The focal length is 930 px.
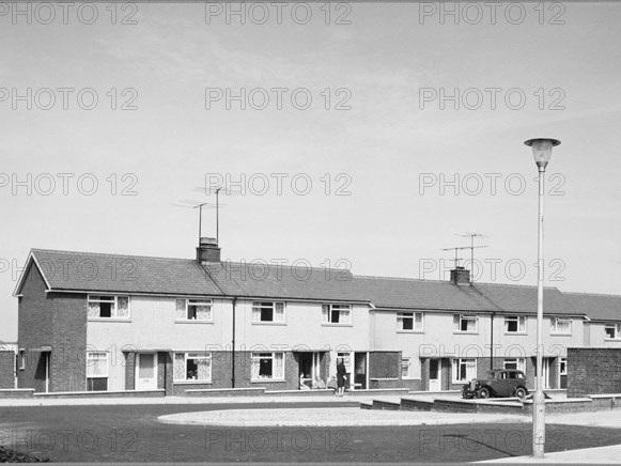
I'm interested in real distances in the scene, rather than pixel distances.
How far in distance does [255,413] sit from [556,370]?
39.2 meters

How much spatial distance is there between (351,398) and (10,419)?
19.8 m

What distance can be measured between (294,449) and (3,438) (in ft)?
20.5

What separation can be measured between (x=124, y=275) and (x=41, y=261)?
418 cm

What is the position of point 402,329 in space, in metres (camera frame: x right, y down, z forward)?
(5.54, 5.83, 56.10)

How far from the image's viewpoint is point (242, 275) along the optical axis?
168 ft

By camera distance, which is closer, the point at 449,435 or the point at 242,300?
the point at 449,435

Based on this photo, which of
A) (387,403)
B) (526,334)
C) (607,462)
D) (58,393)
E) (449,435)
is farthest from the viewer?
(526,334)

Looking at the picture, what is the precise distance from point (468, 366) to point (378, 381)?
8687 millimetres

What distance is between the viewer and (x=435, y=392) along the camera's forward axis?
1967 inches

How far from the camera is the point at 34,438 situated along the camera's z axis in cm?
1936

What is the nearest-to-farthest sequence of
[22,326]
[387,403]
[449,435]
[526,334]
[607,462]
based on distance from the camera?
[607,462] < [449,435] < [387,403] < [22,326] < [526,334]

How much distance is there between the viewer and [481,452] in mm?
17330

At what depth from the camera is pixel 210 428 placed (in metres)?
21.6

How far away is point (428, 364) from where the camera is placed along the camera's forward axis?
5629 centimetres

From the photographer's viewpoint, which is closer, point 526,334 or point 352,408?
point 352,408

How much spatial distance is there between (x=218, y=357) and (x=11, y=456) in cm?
3315

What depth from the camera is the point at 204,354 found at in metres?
47.8

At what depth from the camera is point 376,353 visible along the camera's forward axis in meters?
53.8

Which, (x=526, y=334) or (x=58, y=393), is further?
(x=526, y=334)

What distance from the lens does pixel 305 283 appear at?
175 feet

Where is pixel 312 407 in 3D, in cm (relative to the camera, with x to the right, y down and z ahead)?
(7, 608, 3237)

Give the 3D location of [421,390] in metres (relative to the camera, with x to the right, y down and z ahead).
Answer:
(6.58, 9.34, 55.10)
